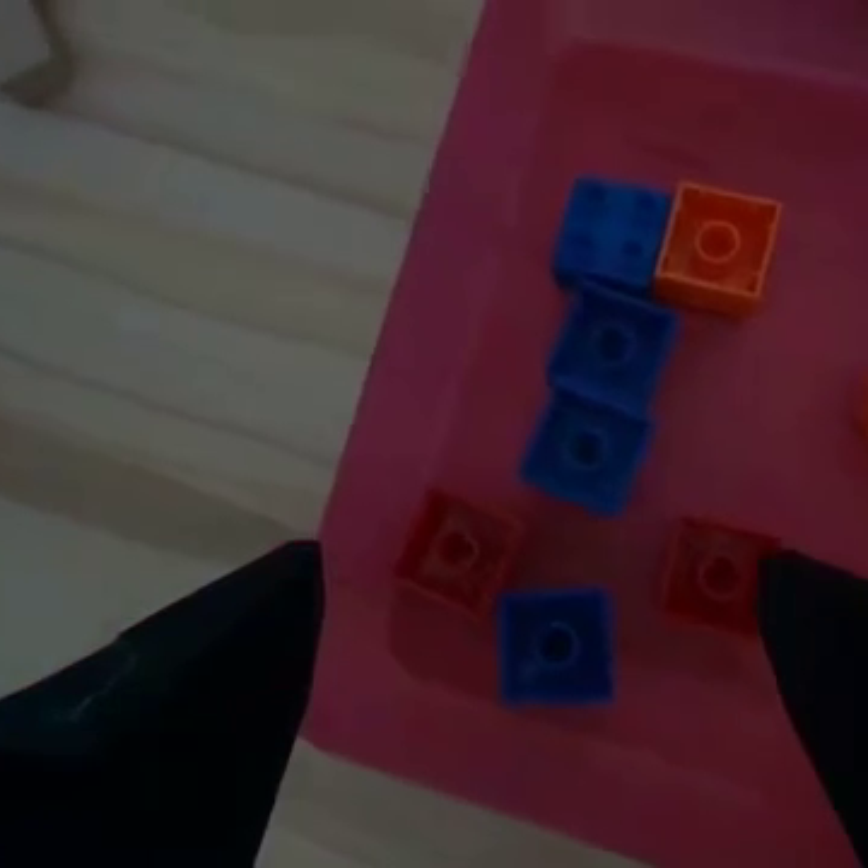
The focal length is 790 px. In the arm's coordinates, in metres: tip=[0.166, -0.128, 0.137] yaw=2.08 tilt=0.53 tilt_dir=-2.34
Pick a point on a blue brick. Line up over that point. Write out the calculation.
Blue brick: at (555, 623)
Where the gripper would land: (583, 559)
Gap right in the image ≈ -0.008 m
Gap up in the image ≈ -0.018 m
Image right, in the arm's axes = (cos(yaw), sin(yaw)) = (cos(2.08), sin(2.08)) = (-0.487, 0.873)
Image up, in the arm's axes = (-sin(yaw), cos(yaw)) = (-0.873, -0.487)
Move = gap right × image right + gap up × image up = -0.008 × (-0.487, 0.873) + (-0.018) × (-0.873, -0.487) = (0.020, 0.002) m
Target = tip + move = (0.166, -0.128) + (0.020, 0.002) = (0.186, -0.126) m
Distance to move = √(0.020² + 0.002²) = 0.02010 m
Lined up before the move (within 0.02 m)? 0.02010 ≥ 0.02, so no
